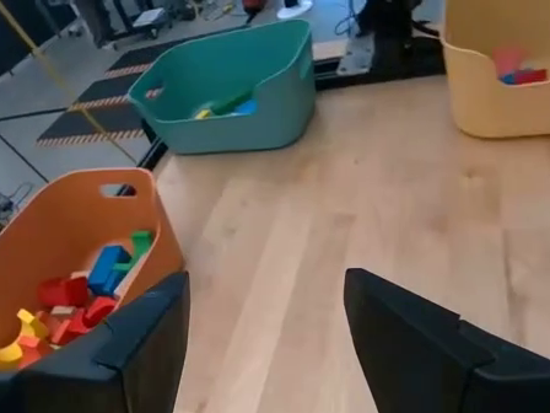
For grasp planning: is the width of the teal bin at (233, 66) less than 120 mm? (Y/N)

N

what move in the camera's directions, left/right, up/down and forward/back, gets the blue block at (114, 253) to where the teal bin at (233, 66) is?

153 mm right; 308 mm up; 179 mm forward

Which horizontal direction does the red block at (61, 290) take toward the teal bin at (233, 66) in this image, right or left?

right

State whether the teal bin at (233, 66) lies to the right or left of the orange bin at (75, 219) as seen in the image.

right

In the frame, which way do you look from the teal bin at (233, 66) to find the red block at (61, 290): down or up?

down

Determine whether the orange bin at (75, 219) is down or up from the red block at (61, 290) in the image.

up

